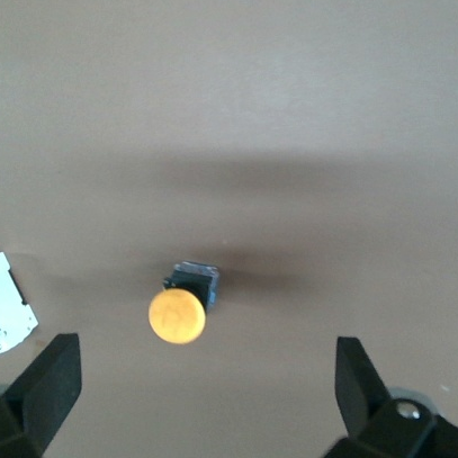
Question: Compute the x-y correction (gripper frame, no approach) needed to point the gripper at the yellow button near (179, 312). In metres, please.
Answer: It's 0.030 metres to the left and 0.038 metres down.

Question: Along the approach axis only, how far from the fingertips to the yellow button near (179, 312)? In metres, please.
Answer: Around 0.127 metres forward.

